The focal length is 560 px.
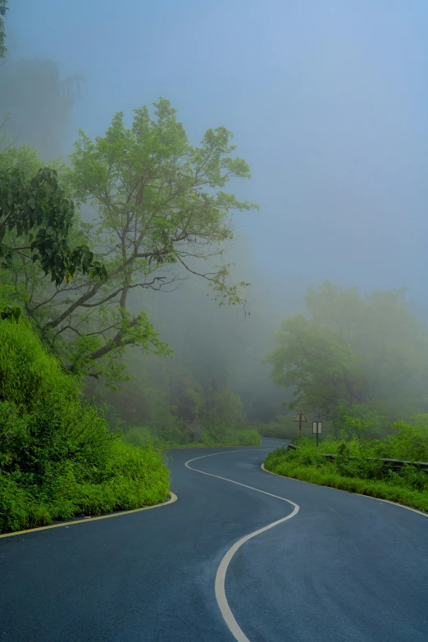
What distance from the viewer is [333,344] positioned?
55.3 meters

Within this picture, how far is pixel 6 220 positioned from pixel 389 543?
10007 mm

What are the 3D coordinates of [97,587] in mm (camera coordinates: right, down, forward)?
(-1270, 2897, 6035)

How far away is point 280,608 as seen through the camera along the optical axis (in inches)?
218

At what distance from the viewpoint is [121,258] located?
25562 millimetres

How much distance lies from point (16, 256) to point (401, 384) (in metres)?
43.7

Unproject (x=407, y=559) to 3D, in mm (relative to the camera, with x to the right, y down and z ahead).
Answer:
(2840, 3509, 8164)

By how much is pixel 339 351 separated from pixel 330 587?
49.3m

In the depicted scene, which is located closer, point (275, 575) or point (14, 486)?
point (275, 575)

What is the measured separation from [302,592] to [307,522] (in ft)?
19.6

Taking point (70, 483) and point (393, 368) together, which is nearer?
point (70, 483)

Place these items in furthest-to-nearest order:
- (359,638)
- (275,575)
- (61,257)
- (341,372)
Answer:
(341,372) > (61,257) > (275,575) > (359,638)

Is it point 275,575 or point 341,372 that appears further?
point 341,372

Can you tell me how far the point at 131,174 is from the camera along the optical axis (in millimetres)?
25141

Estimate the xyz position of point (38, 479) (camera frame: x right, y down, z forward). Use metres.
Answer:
(-3.42, 3.07, 10.78)

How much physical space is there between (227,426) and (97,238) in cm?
4419

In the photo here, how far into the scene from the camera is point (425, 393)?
181ft

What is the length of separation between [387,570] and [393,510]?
7.63 m

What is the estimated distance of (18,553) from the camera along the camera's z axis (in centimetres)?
748

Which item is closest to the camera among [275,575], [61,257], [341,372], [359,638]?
[359,638]

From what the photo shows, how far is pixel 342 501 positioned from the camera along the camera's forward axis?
16.5 m

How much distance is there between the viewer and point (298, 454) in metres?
30.0

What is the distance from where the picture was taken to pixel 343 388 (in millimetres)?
56531
